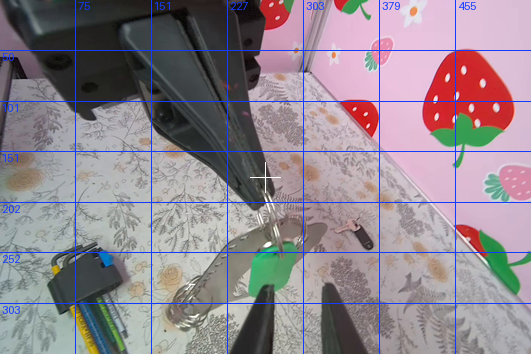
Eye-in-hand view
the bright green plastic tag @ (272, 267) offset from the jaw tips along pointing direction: 2 cm
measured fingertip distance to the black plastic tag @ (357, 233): 39 cm
